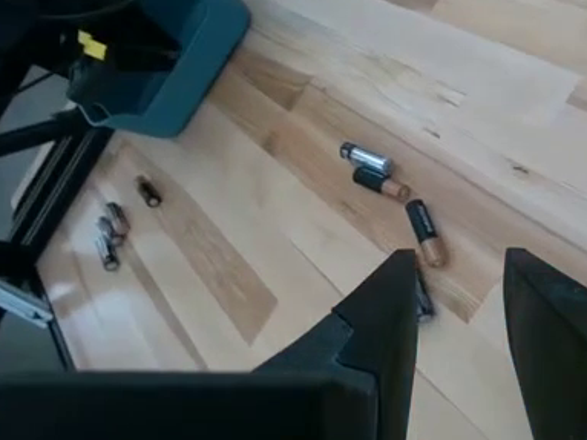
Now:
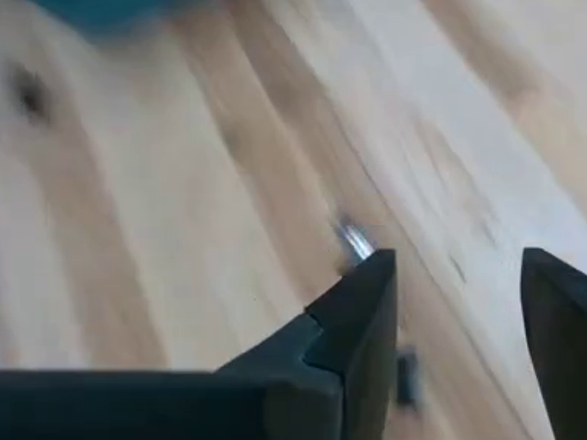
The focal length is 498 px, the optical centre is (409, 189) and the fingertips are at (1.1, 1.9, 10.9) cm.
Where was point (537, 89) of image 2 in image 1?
out of view
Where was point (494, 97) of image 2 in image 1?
[421, 13]
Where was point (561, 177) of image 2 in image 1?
[484, 32]
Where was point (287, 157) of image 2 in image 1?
[301, 133]
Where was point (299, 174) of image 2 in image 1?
[313, 138]
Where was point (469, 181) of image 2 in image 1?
[420, 75]
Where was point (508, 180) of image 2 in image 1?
[450, 59]
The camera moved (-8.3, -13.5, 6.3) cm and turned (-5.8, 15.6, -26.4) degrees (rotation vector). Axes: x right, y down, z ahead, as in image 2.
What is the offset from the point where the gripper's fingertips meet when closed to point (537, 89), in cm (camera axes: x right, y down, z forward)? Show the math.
Same point in image 1: out of view, so can't triangulate
Estimated depth ≈ 33.7 cm
Right of the camera = (x − centre x) × depth / focal length = (537 − 409) × 33.7 / 498 = 8.7 cm
Down from the camera = (y − centre y) × depth / focal length = (89 − 189) × 33.7 / 498 = -6.8 cm
Offset = (right, down, depth) − fingertips = (8.7, -6.8, 33.7) − (1.1, 1.9, 10.9) = (7.6, -8.7, 22.8) cm
Is that point where the fingertips would close? no
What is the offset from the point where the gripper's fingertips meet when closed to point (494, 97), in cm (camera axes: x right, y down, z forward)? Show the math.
Same point in image 1: (421, 13)
Lens distortion: small
Without the rotation = (421, 13) rotated by (5.8, -15.6, 26.4) degrees = (380, -53)
Disparity in y = -53 − 97 = -150 px
Pixels from centre = -53 − 189 = -242 px
Depth = (focal length × move down − pixels from centre × move ahead) / disparity = (498 × (-13.5) − (-242) × 6.3) / (-150) = (-6723 − (-1524.6)) / (-150) = -5198.4 / (-150) = 34.7 cm
Right of the camera = (x − centre x) × depth / focal length = (494 − 409) × 34.7 / 498 = 5.9 cm
Down from the camera = (y − centre y) × depth / focal length = (97 − 189) × 34.7 / 498 = -6.4 cm
Offset = (right, down, depth) − fingertips = (5.9, -6.4, 34.7) − (1.1, 1.9, 10.9) = (4.8, -8.3, 23.8) cm
Is that point where the fingertips would close? no
